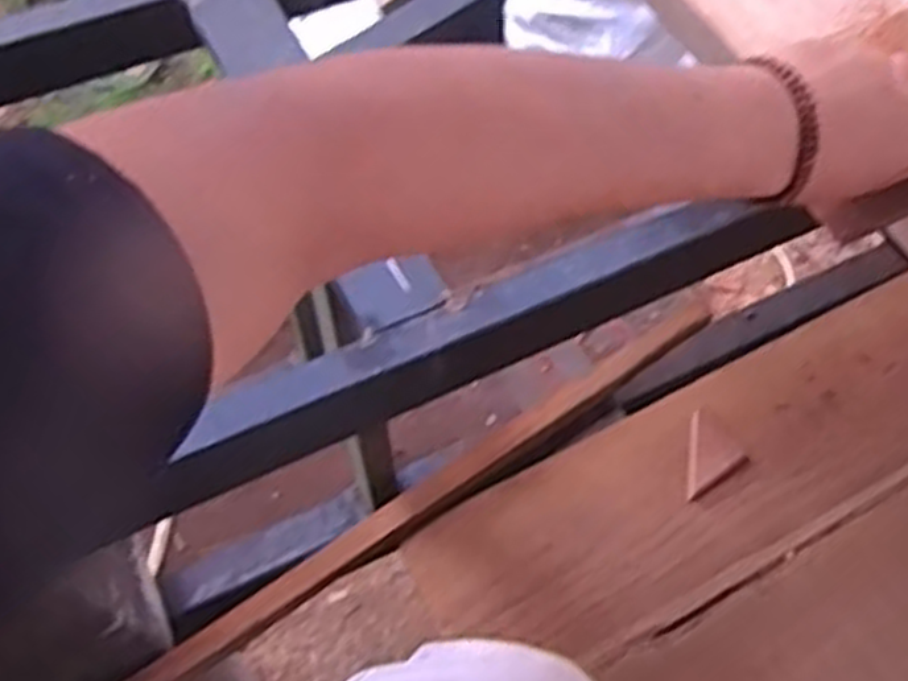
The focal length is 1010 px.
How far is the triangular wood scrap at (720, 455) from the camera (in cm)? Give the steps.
Edges: (699, 409), (699, 499)
Physical size ~ 8.9 cm
Apparent size = 499 - 409 = 90 px
Distance = focal length * physical size / apparent size = 1010 * 8.9 / 90 = 99.9 cm
